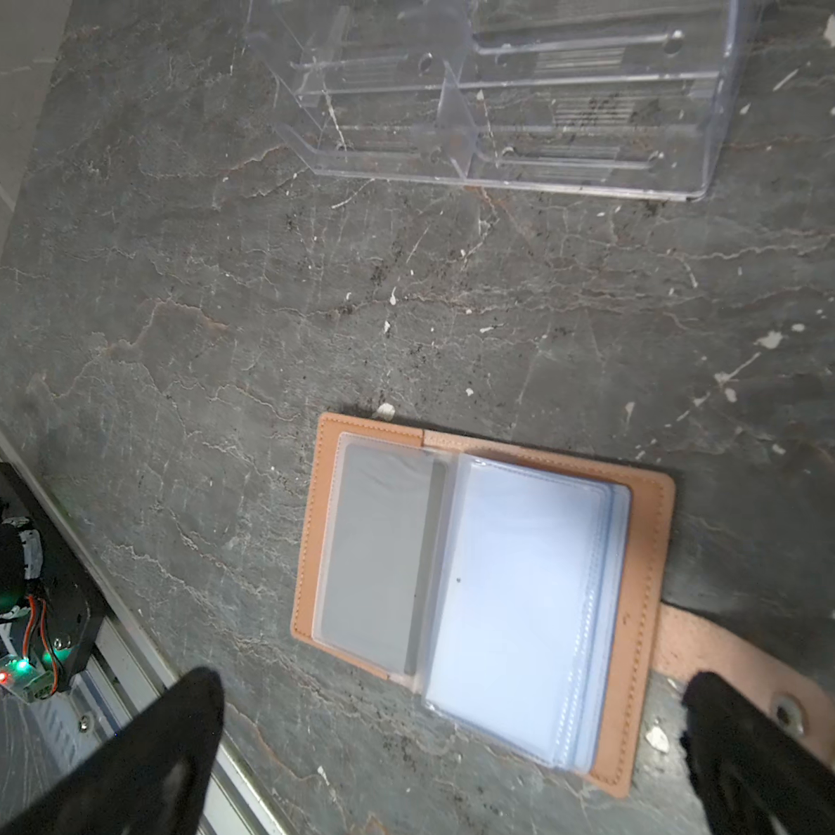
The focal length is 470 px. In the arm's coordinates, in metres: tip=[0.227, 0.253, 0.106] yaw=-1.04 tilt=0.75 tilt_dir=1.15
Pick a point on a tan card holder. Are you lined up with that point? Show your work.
Tan card holder: at (641, 577)
Spot straight below the gripper: (565, 598)
Error right in the image ≈ 0.026 m
Error up in the image ≈ 0.009 m
Image right, in the arm's axes = (cos(yaw), sin(yaw)) = (cos(-1.04), sin(-1.04)) = (0.506, -0.862)
Image up, in the arm's axes = (-sin(yaw), cos(yaw)) = (0.862, 0.506)
Move = error right · image right + error up · image up = 0.026 · (0.506, -0.862) + 0.009 · (0.862, 0.506) = (0.021, -0.018) m
New position = tip + move = (0.227, 0.253) + (0.021, -0.018) = (0.248, 0.235) m
Distance to move = √(0.021² + (-0.018)²) = 0.028 m
Lined up (within 0.02 m)? 0.028 ≥ 0.02, so no
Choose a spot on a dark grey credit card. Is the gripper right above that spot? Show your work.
Dark grey credit card: at (376, 563)
Spot straight below the gripper: (565, 598)
Error right in the image ≈ -0.084 m
Error up in the image ≈ 0.007 m
Image right, in the arm's axes = (cos(yaw), sin(yaw)) = (cos(-1.04), sin(-1.04)) = (0.506, -0.862)
Image up, in the arm's axes = (-sin(yaw), cos(yaw)) = (0.862, 0.506)
Move = error right · image right + error up · image up = -0.084 · (0.506, -0.862) + 0.007 · (0.862, 0.506) = (-0.036, 0.076) m
New position = tip + move = (0.227, 0.253) + (-0.036, 0.076) = (0.191, 0.329) m
Distance to move = √((-0.036)² + 0.076²) = 0.084 m
Lined up (within 0.02 m)? 0.084 ≥ 0.02, so no
